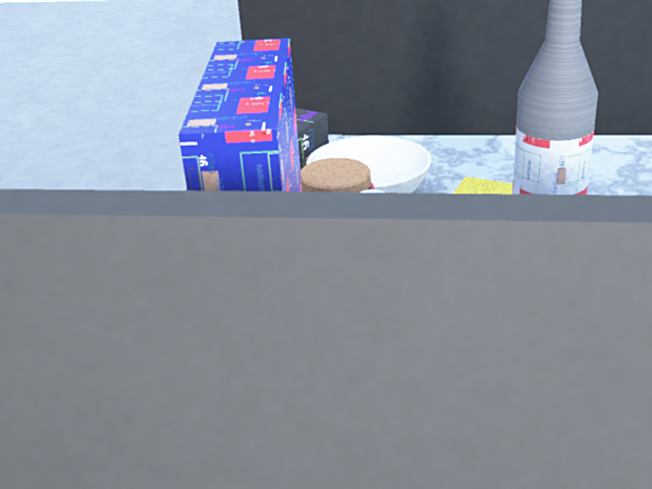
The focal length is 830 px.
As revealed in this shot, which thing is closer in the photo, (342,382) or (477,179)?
(342,382)

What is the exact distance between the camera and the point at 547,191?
32.52 inches

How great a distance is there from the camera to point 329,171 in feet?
2.70

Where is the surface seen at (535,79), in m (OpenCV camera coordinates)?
(0.200, -0.158, 0.792)

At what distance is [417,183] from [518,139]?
0.18m

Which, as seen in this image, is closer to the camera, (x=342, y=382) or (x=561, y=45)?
(x=342, y=382)

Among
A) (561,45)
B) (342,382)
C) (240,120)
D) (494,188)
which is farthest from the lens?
(494,188)

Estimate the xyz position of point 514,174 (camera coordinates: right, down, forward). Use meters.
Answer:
(0.195, -0.072, 0.854)

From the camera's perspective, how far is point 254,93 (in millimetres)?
521

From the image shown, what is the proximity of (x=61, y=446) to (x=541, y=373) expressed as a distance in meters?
0.20

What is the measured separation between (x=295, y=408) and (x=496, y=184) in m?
0.71

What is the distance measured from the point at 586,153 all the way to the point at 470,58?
525mm

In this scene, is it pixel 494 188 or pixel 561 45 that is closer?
pixel 561 45

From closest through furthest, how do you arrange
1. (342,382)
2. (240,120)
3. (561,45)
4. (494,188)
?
(342,382)
(240,120)
(561,45)
(494,188)

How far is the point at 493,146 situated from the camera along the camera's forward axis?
1165mm

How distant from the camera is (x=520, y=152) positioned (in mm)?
831

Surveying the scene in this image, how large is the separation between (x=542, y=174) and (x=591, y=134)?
0.06m

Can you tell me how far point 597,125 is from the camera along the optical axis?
4.346 ft

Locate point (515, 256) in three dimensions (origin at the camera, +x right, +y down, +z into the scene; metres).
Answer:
(0.065, 0.004, 0.281)

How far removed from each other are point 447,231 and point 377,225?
2.4 centimetres

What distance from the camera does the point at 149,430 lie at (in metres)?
0.34

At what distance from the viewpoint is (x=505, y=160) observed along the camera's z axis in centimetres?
112.2

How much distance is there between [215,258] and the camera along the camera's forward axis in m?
0.30
